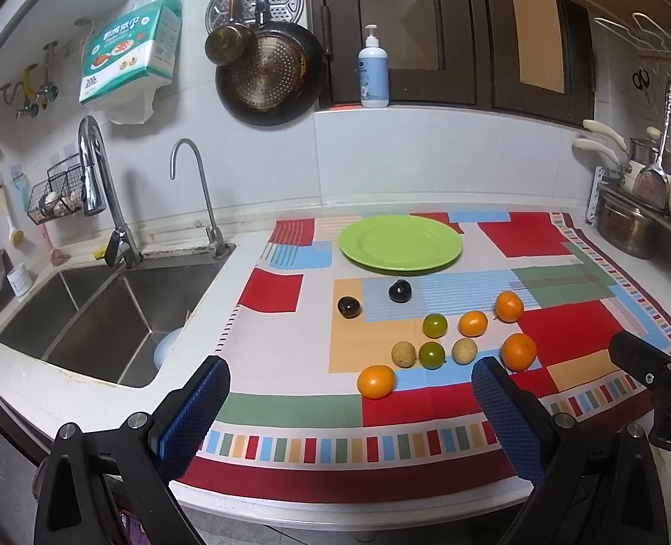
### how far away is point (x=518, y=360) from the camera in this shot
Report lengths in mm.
246

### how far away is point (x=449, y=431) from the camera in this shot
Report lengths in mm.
218

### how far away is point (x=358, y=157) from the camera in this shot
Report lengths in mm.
573

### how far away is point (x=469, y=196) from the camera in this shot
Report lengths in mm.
595

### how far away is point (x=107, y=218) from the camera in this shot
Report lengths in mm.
658

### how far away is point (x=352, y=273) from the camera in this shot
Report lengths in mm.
459

